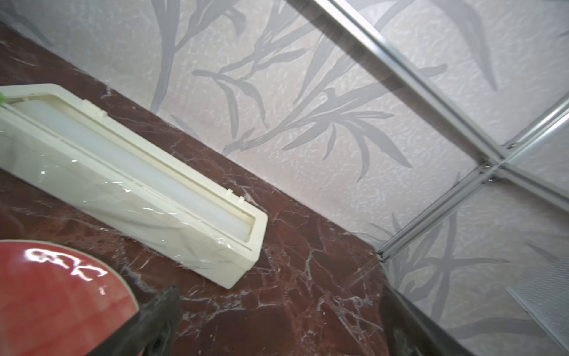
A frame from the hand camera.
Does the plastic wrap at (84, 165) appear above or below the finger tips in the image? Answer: above
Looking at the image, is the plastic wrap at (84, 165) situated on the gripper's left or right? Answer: left
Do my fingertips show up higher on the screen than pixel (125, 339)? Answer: yes
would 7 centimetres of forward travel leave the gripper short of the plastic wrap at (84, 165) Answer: yes
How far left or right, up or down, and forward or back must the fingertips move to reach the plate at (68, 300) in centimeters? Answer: 19.1 to the left, 8.5 down and 5.2 forward
